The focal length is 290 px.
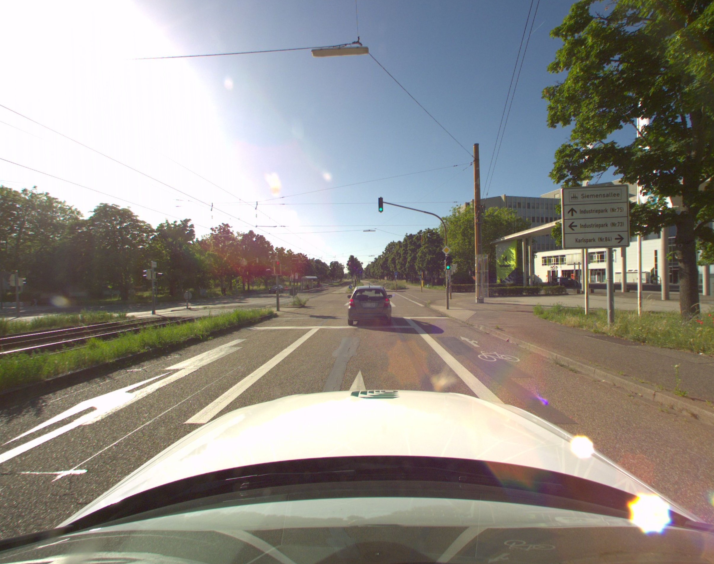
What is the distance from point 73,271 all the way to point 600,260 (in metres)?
89.3

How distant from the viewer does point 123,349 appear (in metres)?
6.30

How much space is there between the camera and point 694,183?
8.37 meters

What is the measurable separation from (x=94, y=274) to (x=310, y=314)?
113 ft

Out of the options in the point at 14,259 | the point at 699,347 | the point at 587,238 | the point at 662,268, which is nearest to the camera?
the point at 699,347

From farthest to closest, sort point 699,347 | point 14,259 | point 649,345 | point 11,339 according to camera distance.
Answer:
point 14,259
point 11,339
point 649,345
point 699,347

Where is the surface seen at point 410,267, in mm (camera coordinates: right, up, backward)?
(12157, 3321, -63935)

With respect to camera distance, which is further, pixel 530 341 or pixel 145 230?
pixel 145 230

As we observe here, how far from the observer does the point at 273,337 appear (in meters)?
8.78

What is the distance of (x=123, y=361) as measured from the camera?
600 cm

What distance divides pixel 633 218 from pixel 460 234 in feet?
145

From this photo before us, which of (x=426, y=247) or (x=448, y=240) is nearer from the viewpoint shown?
(x=426, y=247)

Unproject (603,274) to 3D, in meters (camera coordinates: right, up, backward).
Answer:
(53.62, 1.60, -59.76)

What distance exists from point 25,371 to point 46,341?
7.28m

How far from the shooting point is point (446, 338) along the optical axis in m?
8.06

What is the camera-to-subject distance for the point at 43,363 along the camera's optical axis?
4643 millimetres

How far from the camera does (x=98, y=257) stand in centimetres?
3821

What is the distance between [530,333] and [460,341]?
2.11 m

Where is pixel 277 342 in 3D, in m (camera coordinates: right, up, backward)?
(-2.12, -1.63, -7.99)

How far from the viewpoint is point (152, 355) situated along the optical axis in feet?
22.0

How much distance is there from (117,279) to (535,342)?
1744 inches

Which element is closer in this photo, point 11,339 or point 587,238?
point 587,238

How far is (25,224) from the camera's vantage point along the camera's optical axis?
44.4m
